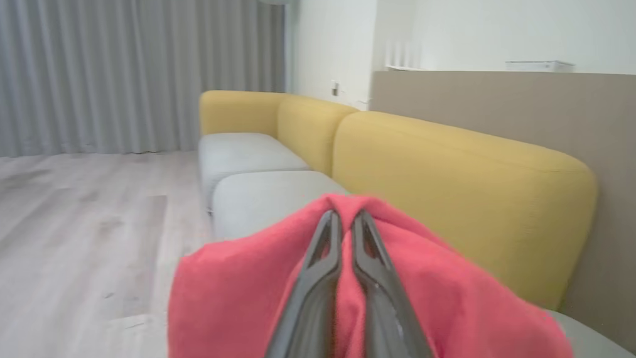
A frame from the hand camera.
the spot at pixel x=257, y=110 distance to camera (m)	2.71
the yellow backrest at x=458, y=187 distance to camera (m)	0.85
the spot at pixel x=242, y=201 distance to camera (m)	1.20
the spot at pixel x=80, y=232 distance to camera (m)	1.61
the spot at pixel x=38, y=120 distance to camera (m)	2.93
